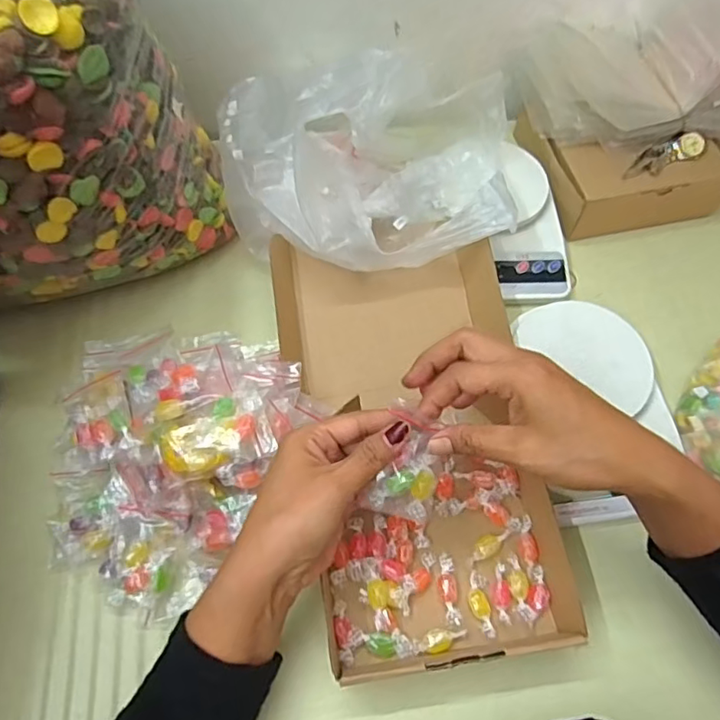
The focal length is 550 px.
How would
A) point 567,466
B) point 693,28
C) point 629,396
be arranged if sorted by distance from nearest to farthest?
point 567,466, point 629,396, point 693,28

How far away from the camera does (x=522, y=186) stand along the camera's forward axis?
53.1 cm

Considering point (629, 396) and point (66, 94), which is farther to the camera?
point (629, 396)

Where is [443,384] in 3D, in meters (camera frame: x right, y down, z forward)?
(0.051, 0.015, 0.334)

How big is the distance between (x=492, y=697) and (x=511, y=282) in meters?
0.334

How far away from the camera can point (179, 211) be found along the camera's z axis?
46.2cm

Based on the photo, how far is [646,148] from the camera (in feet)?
1.693

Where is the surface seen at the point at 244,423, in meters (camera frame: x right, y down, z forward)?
(-0.081, 0.044, 0.390)

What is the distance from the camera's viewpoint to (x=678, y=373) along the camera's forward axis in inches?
19.22

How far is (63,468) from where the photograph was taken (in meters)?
0.432

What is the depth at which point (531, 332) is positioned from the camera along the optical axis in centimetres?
47.0

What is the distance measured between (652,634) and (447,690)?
0.149 m

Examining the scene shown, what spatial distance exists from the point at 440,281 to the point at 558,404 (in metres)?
0.234

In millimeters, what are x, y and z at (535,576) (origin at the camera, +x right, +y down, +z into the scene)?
(127, 156, 401)

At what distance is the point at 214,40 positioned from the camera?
0.519 m

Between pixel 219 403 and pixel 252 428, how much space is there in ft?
0.102

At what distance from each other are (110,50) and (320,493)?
0.979ft

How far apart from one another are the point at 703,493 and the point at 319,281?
0.341 meters

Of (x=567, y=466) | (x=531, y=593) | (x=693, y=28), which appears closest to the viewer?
(x=567, y=466)

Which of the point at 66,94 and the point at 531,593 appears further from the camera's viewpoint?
the point at 531,593

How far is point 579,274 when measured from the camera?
1.756ft

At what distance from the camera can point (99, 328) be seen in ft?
1.681

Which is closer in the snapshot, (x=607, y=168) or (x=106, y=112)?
(x=106, y=112)
